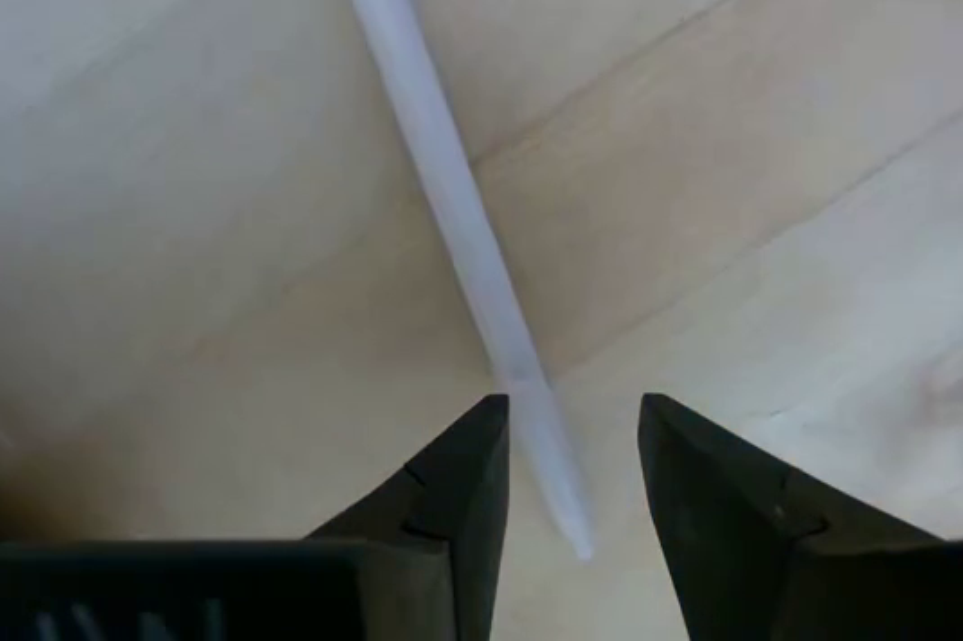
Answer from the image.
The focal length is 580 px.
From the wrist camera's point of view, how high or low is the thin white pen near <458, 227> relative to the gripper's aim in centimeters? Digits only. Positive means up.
+3.4
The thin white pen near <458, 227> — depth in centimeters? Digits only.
11.3
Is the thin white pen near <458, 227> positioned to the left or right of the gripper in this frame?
left
